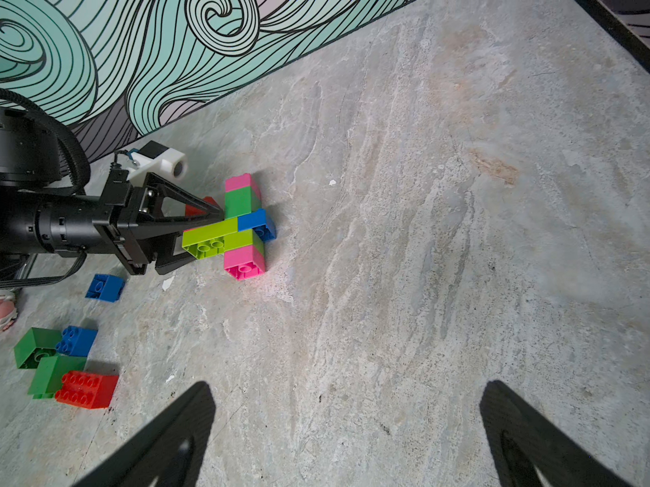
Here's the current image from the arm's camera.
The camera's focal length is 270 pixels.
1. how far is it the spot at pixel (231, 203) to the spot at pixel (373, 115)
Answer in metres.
About 0.206m.
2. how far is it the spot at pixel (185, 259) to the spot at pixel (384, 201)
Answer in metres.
About 0.245m.
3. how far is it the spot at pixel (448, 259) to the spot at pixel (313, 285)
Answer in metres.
About 0.135m.
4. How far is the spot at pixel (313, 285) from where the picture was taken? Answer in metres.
About 0.290m.
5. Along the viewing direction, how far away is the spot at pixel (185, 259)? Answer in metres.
About 0.342m.
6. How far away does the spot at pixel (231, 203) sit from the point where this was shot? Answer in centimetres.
About 33.6cm.
